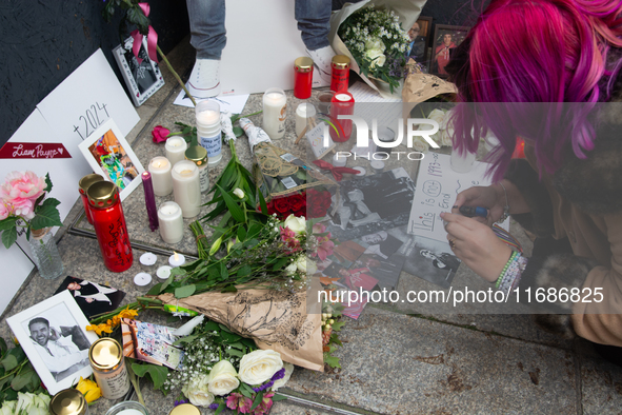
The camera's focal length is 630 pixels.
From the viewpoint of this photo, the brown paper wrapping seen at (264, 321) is 1.38 meters away.
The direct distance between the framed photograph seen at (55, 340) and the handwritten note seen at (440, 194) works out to 0.91 meters.
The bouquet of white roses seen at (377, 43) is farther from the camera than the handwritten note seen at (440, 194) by 0.78 meters.
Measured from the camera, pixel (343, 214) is 1.50 meters away.
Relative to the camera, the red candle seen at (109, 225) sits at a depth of 1.48 meters.
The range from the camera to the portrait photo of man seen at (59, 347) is 1.38 meters.
